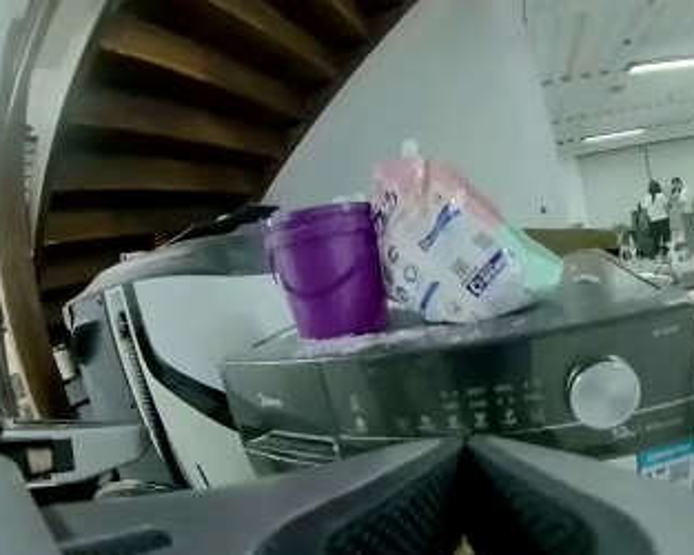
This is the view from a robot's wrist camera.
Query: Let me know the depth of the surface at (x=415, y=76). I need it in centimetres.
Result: 161.3 cm
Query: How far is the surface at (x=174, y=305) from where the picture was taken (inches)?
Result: 28.4 in
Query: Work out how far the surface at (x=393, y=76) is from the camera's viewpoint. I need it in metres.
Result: 1.657 m
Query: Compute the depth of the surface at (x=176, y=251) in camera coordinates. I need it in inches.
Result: 30.0 in
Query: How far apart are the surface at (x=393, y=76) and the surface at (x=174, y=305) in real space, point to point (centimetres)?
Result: 157.4 cm
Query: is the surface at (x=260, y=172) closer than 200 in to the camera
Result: yes
